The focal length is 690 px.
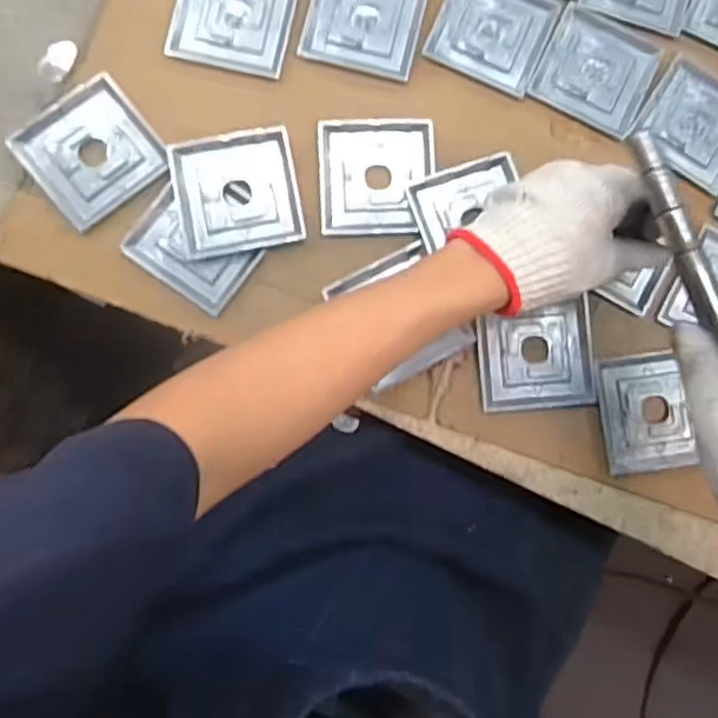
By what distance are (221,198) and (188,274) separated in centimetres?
6.4

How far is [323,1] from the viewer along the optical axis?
53.8cm

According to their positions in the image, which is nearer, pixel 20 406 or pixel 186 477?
pixel 186 477

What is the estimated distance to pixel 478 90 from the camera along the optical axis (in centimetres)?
53.0

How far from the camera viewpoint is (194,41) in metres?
0.541

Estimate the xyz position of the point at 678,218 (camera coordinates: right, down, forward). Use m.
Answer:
(0.190, -0.084, 0.381)

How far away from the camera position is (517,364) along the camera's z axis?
0.526 m

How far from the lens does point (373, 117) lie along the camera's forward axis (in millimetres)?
532

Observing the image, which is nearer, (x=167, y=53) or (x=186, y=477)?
(x=186, y=477)

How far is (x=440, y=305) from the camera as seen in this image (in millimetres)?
410

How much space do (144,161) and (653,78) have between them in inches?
16.43

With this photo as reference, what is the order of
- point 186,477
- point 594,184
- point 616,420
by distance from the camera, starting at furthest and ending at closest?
1. point 616,420
2. point 594,184
3. point 186,477

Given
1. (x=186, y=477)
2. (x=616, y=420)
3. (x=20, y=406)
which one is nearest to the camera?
(x=186, y=477)

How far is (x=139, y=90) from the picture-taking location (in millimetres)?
540

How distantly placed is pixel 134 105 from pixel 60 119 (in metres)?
0.057

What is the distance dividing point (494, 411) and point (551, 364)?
2.27 inches

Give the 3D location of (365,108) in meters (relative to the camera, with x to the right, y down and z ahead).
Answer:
(0.006, -0.201, 0.534)

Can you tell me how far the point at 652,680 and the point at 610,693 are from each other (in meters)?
0.086

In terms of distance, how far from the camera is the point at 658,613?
1160 millimetres

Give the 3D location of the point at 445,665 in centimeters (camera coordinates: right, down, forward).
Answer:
(6.5, 21.8, 51.2)

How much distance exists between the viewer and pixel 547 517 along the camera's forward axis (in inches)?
23.24

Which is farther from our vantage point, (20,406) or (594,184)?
(20,406)

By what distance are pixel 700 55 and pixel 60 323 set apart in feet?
2.455
